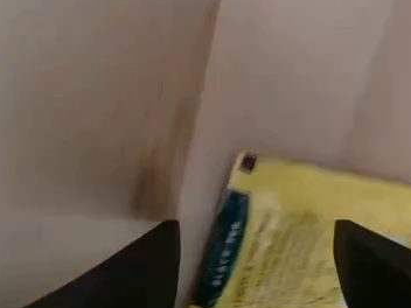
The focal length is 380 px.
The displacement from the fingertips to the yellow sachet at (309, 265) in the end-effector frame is 0.7 inches to the right, 0.7 inches down and 0.6 inches forward.
